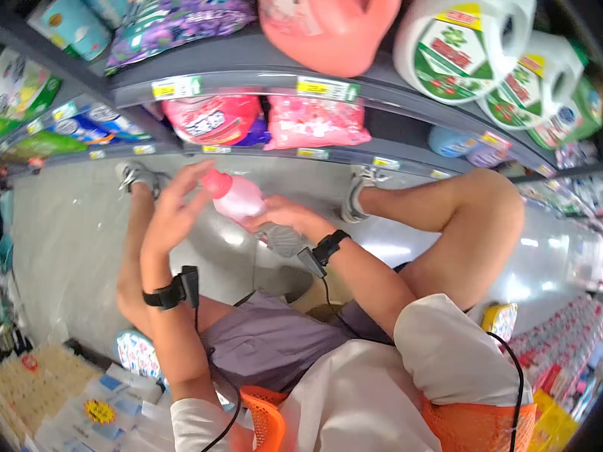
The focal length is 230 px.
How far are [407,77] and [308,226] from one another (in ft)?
1.090

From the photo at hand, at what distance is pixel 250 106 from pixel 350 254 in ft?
1.382

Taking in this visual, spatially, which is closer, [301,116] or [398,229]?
[301,116]

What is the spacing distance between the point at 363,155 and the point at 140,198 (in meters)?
0.699

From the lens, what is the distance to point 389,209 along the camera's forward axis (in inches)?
21.19

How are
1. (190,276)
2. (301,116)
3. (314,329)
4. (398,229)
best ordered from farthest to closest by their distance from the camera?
(398,229) → (301,116) → (314,329) → (190,276)

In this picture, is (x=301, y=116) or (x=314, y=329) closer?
(x=314, y=329)

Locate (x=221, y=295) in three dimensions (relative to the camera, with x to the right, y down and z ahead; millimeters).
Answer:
(-277, 245, 754)

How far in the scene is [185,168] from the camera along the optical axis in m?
0.310

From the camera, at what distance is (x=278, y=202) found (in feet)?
1.623

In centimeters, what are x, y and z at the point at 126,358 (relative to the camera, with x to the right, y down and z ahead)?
(-68.0, 53.2, 60.4)

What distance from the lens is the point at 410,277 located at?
0.418 m

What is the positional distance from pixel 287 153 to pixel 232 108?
23.8 centimetres

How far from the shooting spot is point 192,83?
0.291 m

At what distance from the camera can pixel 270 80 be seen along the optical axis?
0.303 meters

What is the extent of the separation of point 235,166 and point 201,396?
0.716 meters

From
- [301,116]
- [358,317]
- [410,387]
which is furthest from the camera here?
[301,116]

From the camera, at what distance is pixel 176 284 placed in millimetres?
318

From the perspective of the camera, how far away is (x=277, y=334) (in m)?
0.414

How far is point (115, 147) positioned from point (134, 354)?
0.794 m

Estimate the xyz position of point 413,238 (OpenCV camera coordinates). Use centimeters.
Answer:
(42.4, 4.8, 80.3)

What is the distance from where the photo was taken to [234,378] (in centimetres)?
34.0
